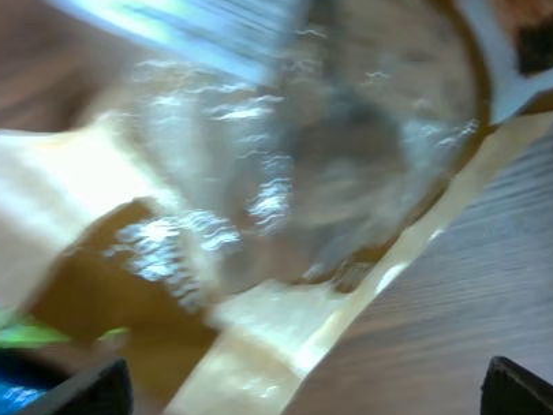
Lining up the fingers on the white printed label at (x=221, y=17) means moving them 26 millimeters to the left and 71 millimeters up.
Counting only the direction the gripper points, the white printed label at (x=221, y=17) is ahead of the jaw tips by 78 millimeters.
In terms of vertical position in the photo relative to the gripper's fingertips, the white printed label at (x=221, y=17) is further up.
